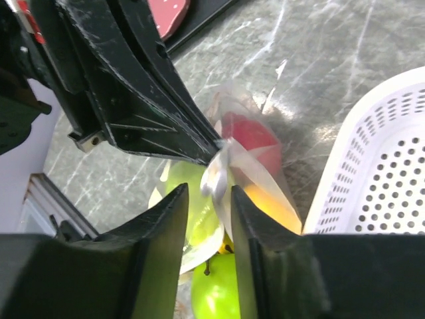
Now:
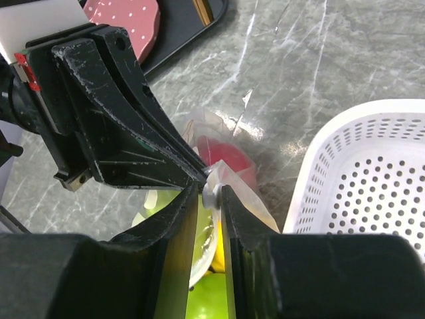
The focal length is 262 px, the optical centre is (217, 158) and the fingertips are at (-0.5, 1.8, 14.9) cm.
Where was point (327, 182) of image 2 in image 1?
[363, 161]
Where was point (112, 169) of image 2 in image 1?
[124, 134]
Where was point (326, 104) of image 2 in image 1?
[369, 75]
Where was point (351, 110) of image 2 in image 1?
[398, 77]
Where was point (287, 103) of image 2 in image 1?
[324, 74]
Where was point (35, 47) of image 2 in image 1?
out of view
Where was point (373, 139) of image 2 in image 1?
[423, 114]
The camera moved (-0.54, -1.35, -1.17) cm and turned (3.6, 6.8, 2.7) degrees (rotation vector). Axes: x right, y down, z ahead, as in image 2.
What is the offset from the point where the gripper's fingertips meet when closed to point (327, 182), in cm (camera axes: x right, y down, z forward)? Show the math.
Same point in image 1: (363, 161)
Lens distortion: small
Corrected for the turn = (363, 161) rotated by (-3.6, -6.8, -2.7) degrees = (325, 171)
Disparity in y = 171 - 182 = -11 px
Pixels from centre = 171 - 158 = 13 px
Depth = (focal length · move down - pixels from centre · move ahead) / disparity = (262 · (-1.35) - 13 · (-1.17)) / (-11) = (-353.7 - (-15.21)) / (-11) = -338.49 / (-11) = 30.8 cm
Right of the camera = (x - centre x) · depth / focal length = (327 - 217) · 30.8 / 262 = 12.9 cm
Down from the camera = (y - centre y) · depth / focal length = (182 - 158) · 30.8 / 262 = 2.8 cm
Offset = (right, down, depth) - fingertips = (12.9, 2.8, 30.8) - (-0.5, 1.8, 14.9) = (13.4, 1.0, 15.9) cm
Is that point where the fingertips would close? no
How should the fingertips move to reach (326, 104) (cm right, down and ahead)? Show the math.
Same point in image 1: (369, 75)
Lens distortion: small
Corrected for the turn = (369, 75) rotated by (-3.6, -6.8, -2.7) degrees = (324, 91)
Disparity in y = 91 - 104 = -13 px
Pixels from centre = 91 - 158 = -67 px
Depth = (focal length · move down - pixels from centre · move ahead) / disparity = (262 · (-1.35) - (-67) · (-1.17)) / (-13) = (-353.7 - 78.39) / (-13) = -432.09 / (-13) = 33.2 cm
Right of the camera = (x - centre x) · depth / focal length = (326 - 217) · 33.2 / 262 = 13.8 cm
Down from the camera = (y - centre y) · depth / focal length = (104 - 158) · 33.2 / 262 = -6.8 cm
Offset = (right, down, depth) - fingertips = (13.8, -6.8, 33.2) - (-0.5, 1.8, 14.9) = (14.3, -8.6, 18.3) cm
Is that point where the fingertips would close? no
